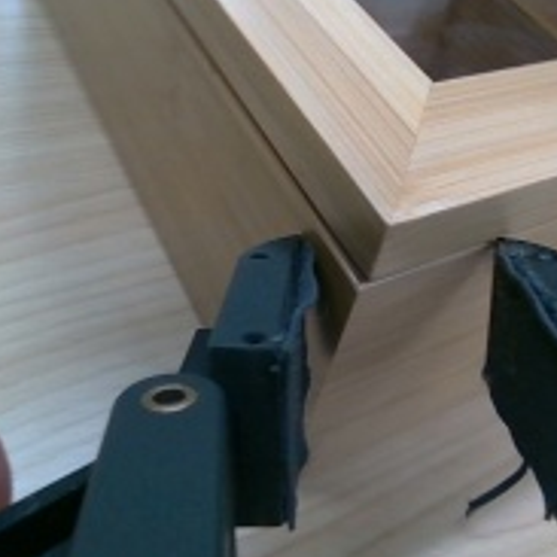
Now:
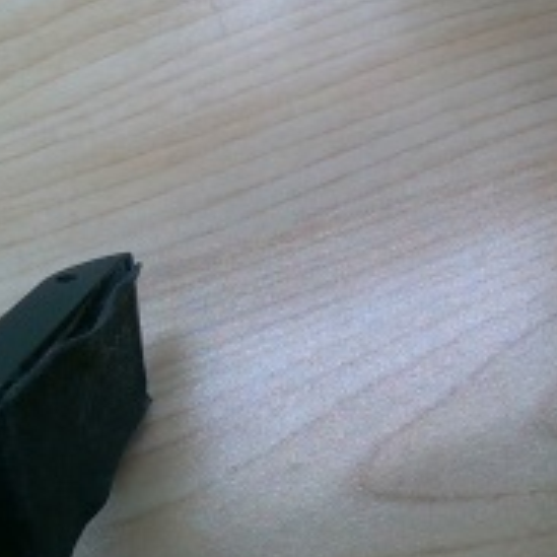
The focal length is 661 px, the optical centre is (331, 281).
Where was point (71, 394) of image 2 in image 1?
on the gripper
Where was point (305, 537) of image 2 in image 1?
out of view
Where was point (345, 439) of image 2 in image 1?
out of view
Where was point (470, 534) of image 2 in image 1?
out of view
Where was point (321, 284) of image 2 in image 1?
out of view
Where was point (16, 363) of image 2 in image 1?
on the gripper
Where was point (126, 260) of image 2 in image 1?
on the gripper
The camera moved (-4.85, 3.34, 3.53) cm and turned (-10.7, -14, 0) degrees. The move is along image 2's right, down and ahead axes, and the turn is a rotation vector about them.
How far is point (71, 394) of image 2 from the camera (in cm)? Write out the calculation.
In image 1: it moves with the camera, so can't triangulate
Depth by eye ~ 7.1 cm
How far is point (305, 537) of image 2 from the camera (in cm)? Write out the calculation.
In image 1: out of view, so can't triangulate
Depth by eye ~ 9.1 cm
